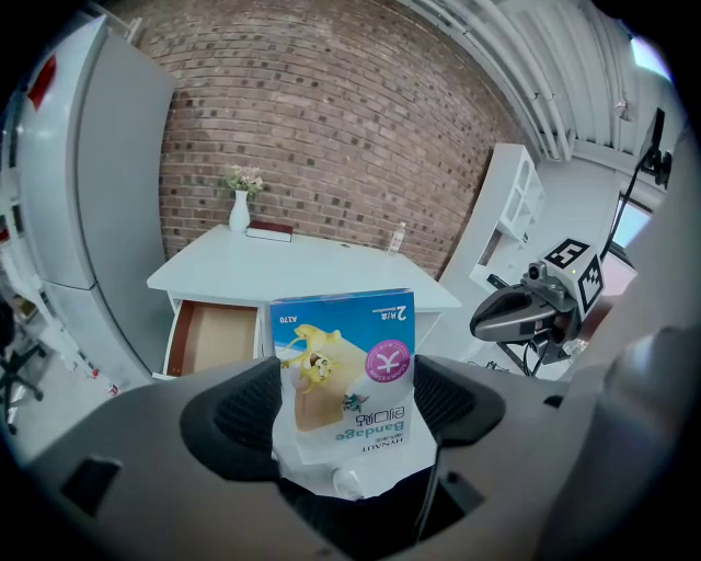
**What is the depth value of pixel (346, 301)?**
8.1 cm

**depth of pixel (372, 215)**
108.1 cm

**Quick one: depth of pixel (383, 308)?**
8.4 cm

